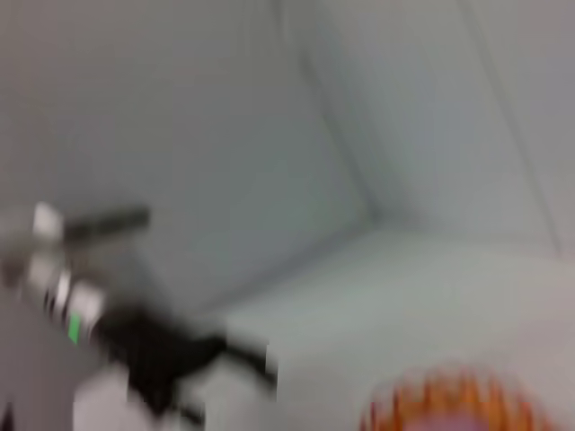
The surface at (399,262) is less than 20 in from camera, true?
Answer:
No
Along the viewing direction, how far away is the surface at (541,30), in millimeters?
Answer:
508 mm
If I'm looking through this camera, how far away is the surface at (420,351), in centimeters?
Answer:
52.6 cm
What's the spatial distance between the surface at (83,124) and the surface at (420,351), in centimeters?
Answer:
56.7 cm
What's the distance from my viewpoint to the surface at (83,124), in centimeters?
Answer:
79.2 cm
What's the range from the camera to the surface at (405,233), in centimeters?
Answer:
79.6 cm
